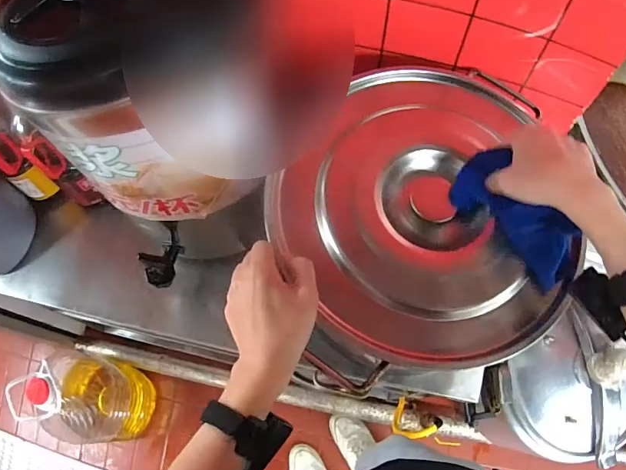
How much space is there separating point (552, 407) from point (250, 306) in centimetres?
63.2

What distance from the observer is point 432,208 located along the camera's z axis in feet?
1.66

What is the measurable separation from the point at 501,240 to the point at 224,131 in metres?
0.31

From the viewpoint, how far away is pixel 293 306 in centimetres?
42.7

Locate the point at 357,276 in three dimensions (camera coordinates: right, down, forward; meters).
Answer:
(0.047, 0.043, 0.492)

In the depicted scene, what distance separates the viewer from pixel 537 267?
46.6 centimetres

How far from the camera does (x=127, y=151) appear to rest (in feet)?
1.29

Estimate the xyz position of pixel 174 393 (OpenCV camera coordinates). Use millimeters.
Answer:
(-486, 538, 1523)

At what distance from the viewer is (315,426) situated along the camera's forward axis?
139.8 cm

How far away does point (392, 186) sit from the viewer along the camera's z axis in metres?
0.52

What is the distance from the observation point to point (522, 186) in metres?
0.42

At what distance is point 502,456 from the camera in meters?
1.41

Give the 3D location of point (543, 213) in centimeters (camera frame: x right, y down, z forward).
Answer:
(21.9, -2.8, 41.7)

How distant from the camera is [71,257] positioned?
0.81 m
